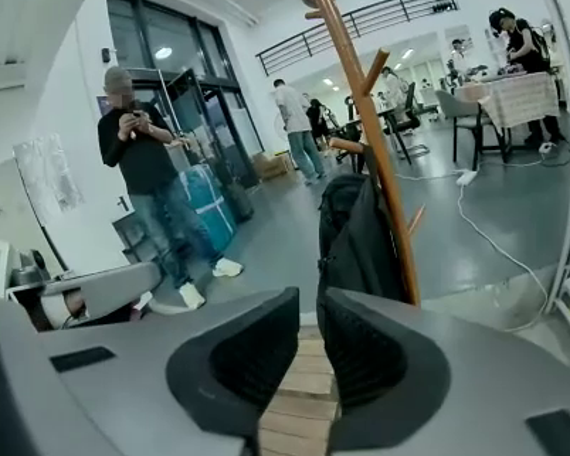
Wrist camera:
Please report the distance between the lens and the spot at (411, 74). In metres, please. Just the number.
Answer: 4.111
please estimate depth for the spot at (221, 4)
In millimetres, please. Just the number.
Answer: 3344
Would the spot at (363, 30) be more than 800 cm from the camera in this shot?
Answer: No
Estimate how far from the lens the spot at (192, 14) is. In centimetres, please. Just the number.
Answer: 314.3
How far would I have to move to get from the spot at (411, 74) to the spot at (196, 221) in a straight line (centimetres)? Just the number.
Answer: 619.7
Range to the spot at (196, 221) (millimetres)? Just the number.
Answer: 1545
